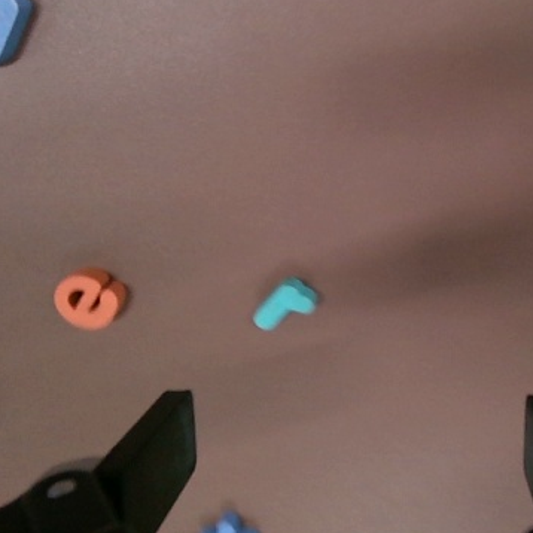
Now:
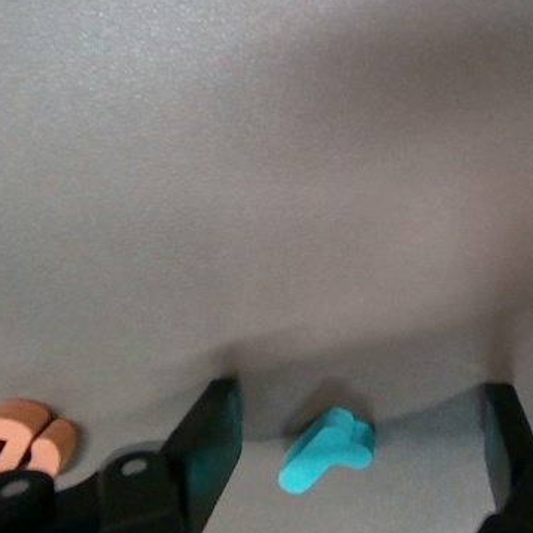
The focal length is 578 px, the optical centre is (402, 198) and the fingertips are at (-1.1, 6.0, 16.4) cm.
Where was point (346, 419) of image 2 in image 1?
[298, 283]
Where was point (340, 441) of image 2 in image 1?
[294, 294]
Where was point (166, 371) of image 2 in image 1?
[185, 251]
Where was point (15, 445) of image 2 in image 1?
[90, 294]
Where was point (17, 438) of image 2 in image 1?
[90, 289]
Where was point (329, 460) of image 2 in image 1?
[287, 309]
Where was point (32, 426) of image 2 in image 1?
[100, 281]
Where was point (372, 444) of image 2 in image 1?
[315, 299]
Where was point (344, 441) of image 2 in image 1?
[297, 294]
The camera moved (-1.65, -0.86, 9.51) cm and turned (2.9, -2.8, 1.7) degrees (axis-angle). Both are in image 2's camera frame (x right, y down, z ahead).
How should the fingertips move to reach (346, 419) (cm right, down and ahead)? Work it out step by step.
Match in image 1: (298, 283)
Lens distortion: small
Without the rotation = (298, 283) rotated by (-2.9, 2.8, -1.7) degrees = (329, 315)
Parallax in y = 315 - 419 = -104 px
Pixels from centre = 315 - 198 = 117 px
Depth = (focal length · move down - pixels from centre · move ahead) / parallax = (578 · (-0.86) - 117 · 9.51) / (-104) = (-497.08 - 1112.67) / (-104) = -1609.75 / (-104) = 15.5 cm
Right of the camera = (x - centre x) · depth / focal length = (346 - 402) · 15.5 / 578 = -1.5 cm
Down from the camera = (y - centre y) · depth / focal length = (419 - 198) · 15.5 / 578 = 5.9 cm
Offset = (right, down, depth) - fingertips = (-1.5, 5.9, 15.5) - (-1.1, 6.0, 16.4) = (-0.4, -0.1, -0.9) cm
Between the fingers? yes
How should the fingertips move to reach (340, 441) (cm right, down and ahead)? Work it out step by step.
Match in image 1: (294, 294)
Lens distortion: small
Without the rotation = (294, 294) rotated by (-2.9, 2.8, -1.7) degrees = (325, 326)
Parallax in y = 326 - 441 = -115 px
Pixels from centre = 326 - 198 = 128 px
Depth = (focal length · move down - pixels from centre · move ahead) / parallax = (578 · (-0.86) - 128 · 9.51) / (-115) = (-497.08 - 1217.28) / (-115) = -1714.36 / (-115) = 14.9 cm
Right of the camera = (x - centre x) · depth / focal length = (340 - 402) · 14.9 / 578 = -1.6 cm
Down from the camera = (y - centre y) · depth / focal length = (441 - 198) · 14.9 / 578 = 6.3 cm
Offset = (right, down, depth) - fingertips = (-1.6, 6.3, 14.9) - (-1.1, 6.0, 16.4) = (-0.5, 0.3, -1.5) cm
Between the fingers? yes
